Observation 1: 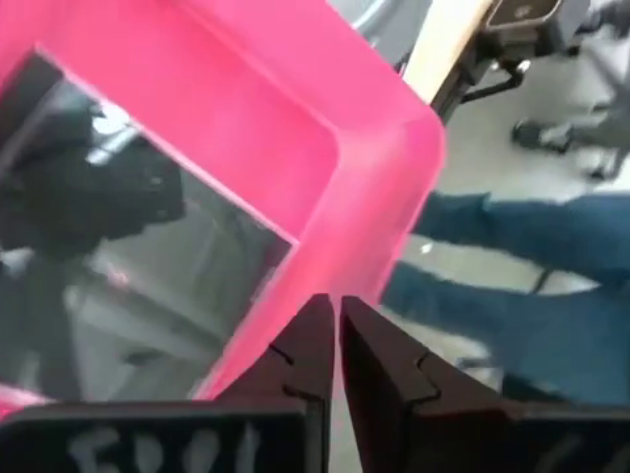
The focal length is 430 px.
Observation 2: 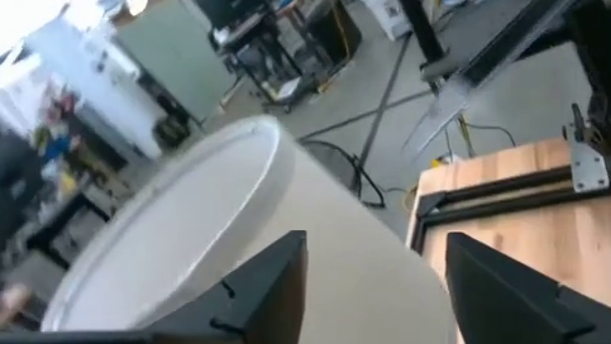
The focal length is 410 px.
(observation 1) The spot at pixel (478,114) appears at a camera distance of 158.1 cm.
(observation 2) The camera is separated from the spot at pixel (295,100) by 482.2 cm.
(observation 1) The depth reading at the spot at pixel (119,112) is 17.8 cm.
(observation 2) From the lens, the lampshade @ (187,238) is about 36.4 cm away.
